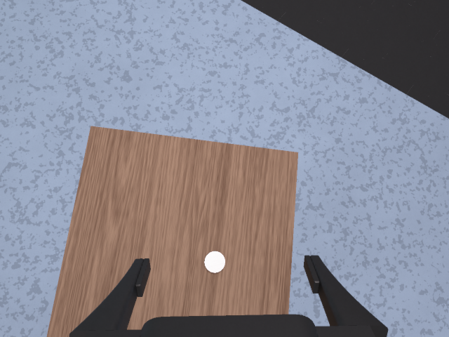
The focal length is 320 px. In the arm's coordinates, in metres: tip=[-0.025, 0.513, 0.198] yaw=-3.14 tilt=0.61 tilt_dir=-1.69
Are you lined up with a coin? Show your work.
Coin: at (215, 262)
Spot straight below the gripper: (212, 249)
Gap right in the picture ≈ 0.001 m
Gap up in the picture ≈ -0.012 m
Picture right, in the arm's axes = (cos(yaw), sin(yaw)) = (cos(-3.14), sin(-3.14)) = (-1.000, -0.002)
Picture up, in the arm's axes = (-sin(yaw), cos(yaw)) = (0.002, -1.000)
Move = gap right · picture right + gap up · picture up = 0.001 · (-1.000, -0.002) + (-0.012) · (0.002, -1.000) = (-0.001, 0.012) m
New position = tip + move = (-0.025, 0.513) + (-0.001, 0.012) = (-0.026, 0.525) m
Length of the move = √((-0.001)² + 0.012²) = 0.012 m
Lined up (within 0.02 m)? 0.012 < 0.02, so yes
